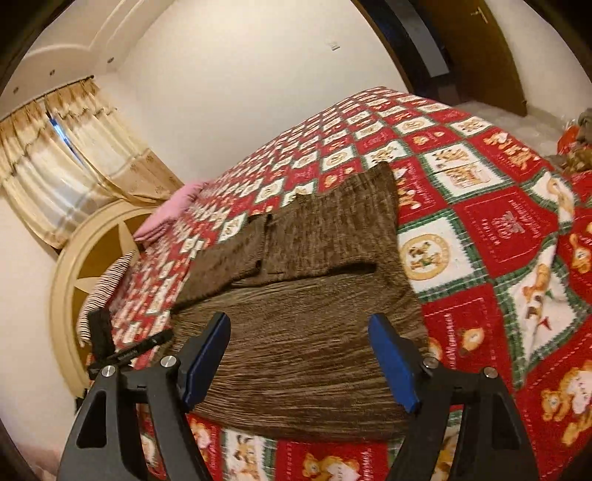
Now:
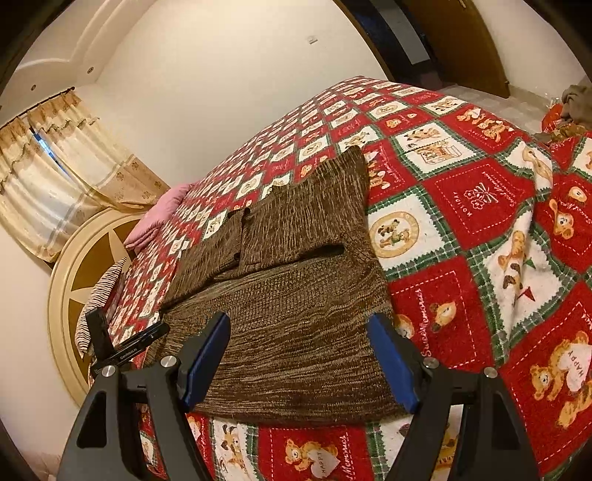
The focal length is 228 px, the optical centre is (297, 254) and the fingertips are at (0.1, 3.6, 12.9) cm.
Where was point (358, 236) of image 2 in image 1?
[393, 257]
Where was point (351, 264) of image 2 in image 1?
[384, 284]
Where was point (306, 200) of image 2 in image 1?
[334, 213]
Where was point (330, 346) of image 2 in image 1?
[362, 366]
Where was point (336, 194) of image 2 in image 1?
[366, 210]
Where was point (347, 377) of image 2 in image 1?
[379, 397]
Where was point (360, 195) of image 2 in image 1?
[392, 214]
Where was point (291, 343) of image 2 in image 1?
[319, 360]
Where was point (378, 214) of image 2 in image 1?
[408, 234]
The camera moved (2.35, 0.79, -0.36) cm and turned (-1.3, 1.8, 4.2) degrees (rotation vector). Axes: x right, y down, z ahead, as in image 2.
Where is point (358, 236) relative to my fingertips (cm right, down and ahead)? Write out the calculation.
Same point in image 1: (393, 257)
Lens distortion: too large to triangulate
Estimated depth ~ 19.0 cm
Right of the camera ~ 5.2 cm
Down from the camera ~ -1.6 cm
From the fingertips = (right, down, depth) - fingertips = (5.2, -1.6, 19.0) - (0.1, 3.6, 12.9) = (5.1, -5.2, 6.1) cm
Would closing now pinch that exact spot? no
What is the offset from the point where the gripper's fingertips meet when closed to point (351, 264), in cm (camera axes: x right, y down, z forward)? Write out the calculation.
Same point in image 1: (384, 284)
Lens distortion: too large to triangulate
Estimated depth ~ 18.7 cm
Right of the camera = (x - centre x) * depth / focal length = (351 - 297) * 18.7 / 228 = 4.4 cm
Down from the camera = (y - centre y) * depth / focal length = (264 - 254) * 18.7 / 228 = 0.8 cm
From the fingertips = (right, down, depth) - fingertips = (4.4, 0.8, 18.7) - (0.1, 3.6, 12.9) = (4.3, -2.8, 5.8) cm
Would closing now pinch that exact spot? no
